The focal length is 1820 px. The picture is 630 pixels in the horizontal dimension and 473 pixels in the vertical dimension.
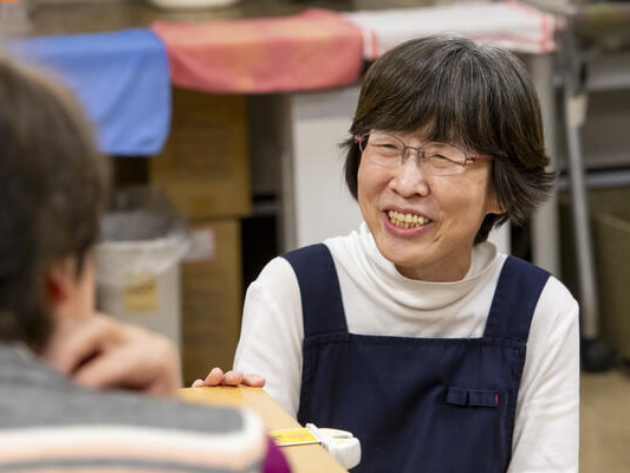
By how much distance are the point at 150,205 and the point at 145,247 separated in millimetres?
383

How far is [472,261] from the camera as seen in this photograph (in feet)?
8.20

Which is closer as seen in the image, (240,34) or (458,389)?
(458,389)

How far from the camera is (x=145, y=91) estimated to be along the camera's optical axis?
14.1 feet

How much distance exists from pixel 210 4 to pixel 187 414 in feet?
13.8

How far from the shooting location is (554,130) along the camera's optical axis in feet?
16.6

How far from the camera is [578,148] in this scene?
5.34m

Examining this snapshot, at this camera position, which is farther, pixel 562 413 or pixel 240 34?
pixel 240 34

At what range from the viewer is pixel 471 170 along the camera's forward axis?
2.34 metres

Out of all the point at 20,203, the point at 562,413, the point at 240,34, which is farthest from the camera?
the point at 240,34

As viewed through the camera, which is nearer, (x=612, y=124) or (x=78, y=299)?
(x=78, y=299)

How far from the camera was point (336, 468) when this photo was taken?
1737mm

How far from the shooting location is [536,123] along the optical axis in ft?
7.60

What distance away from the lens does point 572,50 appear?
16.5 ft

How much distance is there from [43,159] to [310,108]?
11.7 ft

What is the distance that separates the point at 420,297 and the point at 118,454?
1.41m

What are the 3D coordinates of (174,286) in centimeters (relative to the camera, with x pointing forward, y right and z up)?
(486, -38, -13)

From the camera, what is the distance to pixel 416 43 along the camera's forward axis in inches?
91.8

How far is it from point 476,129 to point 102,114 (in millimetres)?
2085

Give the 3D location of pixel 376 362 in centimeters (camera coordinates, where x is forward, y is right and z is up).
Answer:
(241, 8, -17)

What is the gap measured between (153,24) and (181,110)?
1.07 feet

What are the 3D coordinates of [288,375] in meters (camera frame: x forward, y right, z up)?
(2.39, -0.03, -0.18)

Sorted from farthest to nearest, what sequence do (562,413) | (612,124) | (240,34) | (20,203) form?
(612,124)
(240,34)
(562,413)
(20,203)
